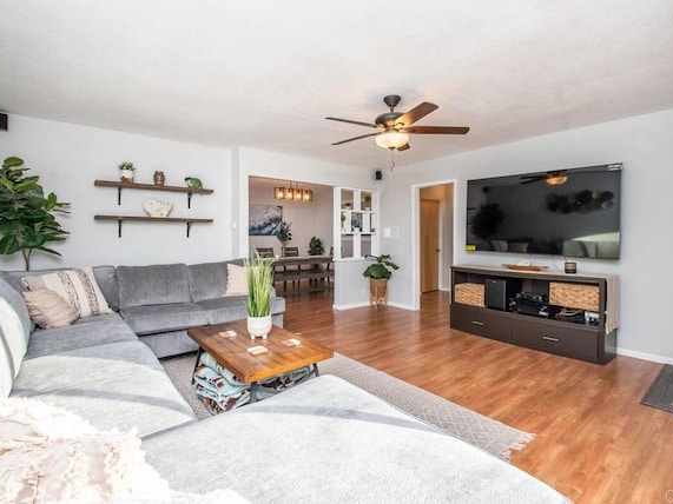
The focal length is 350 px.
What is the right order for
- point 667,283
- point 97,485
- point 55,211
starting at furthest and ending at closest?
point 55,211, point 667,283, point 97,485

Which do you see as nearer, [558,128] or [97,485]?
[97,485]

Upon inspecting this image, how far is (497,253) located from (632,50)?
2.73 metres

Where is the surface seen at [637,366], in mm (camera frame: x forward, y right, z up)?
(3173, 2799, -1069)

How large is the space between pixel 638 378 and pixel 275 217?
8.14 m

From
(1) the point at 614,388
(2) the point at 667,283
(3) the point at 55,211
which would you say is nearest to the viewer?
(1) the point at 614,388

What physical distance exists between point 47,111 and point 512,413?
4.82 m

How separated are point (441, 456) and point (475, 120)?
336cm

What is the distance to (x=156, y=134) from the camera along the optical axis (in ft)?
14.0

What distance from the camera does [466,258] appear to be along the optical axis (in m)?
4.90

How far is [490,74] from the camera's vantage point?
8.30ft

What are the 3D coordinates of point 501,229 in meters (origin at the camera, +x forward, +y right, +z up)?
(4.31, 2.06, 0.29)

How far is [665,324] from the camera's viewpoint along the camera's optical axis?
3.25 meters

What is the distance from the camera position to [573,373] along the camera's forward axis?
9.86 ft

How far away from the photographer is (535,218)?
397 centimetres

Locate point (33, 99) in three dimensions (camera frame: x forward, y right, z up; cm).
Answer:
(320, -266, 134)

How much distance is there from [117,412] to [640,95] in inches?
167

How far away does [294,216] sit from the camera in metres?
9.86

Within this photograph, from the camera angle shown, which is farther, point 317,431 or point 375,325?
point 375,325

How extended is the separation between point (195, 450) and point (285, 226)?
27.9 feet

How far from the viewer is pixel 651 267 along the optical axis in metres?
3.33

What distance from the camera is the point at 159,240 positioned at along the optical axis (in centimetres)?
452

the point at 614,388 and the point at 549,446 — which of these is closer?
the point at 549,446
